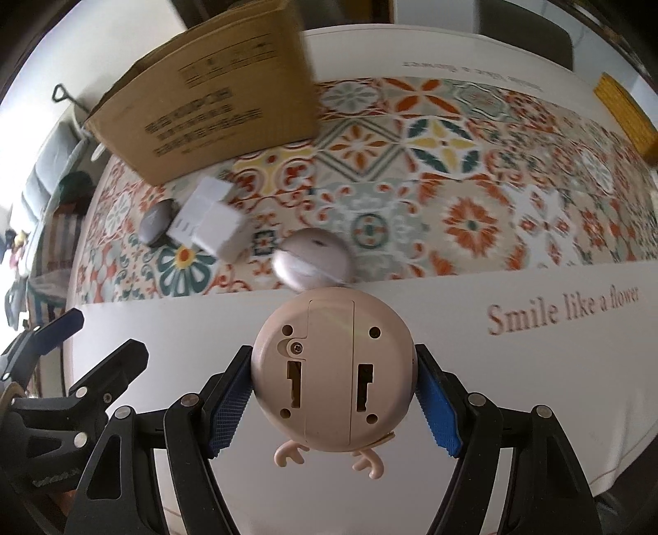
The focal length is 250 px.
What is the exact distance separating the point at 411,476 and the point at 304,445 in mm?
131

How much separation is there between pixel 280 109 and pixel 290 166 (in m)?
0.06

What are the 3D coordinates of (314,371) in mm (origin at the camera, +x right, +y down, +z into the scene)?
(-7, 32, 89)

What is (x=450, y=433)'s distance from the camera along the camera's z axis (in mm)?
63

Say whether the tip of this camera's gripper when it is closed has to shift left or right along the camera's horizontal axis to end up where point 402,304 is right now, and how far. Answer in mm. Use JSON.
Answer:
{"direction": "right", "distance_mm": 51}

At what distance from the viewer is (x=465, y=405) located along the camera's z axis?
69 mm

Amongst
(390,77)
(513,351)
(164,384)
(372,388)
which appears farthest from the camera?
(390,77)

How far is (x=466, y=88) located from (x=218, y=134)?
32.8 centimetres

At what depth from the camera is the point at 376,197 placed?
0.21 m

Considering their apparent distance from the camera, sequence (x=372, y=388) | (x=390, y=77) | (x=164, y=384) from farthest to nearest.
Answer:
(x=390, y=77) > (x=164, y=384) > (x=372, y=388)

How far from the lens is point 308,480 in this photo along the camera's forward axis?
160 millimetres

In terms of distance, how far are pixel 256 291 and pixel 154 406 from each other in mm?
173

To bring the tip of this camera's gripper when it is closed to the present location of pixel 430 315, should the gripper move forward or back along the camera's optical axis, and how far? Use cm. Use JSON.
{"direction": "forward", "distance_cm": 5.0}

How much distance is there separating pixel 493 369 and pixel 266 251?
212 mm

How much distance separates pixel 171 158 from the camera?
219 millimetres

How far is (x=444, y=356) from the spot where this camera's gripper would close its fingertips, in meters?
0.09

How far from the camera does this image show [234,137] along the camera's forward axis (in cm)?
21.6

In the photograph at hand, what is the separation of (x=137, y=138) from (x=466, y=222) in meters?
0.33

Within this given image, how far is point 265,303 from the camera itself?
0.20 metres

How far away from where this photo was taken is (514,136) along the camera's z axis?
0.21 m

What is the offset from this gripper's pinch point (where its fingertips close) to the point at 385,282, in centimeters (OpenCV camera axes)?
(3.9, -3.7, 6.1)

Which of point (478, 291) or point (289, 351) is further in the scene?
point (478, 291)

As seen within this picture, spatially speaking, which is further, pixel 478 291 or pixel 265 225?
pixel 265 225

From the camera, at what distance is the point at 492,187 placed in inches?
7.75

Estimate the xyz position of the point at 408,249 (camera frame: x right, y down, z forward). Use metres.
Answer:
(0.060, -0.027, 0.194)

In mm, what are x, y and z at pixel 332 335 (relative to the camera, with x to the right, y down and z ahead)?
(0, 19, 92)

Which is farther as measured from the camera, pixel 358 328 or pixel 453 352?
pixel 453 352
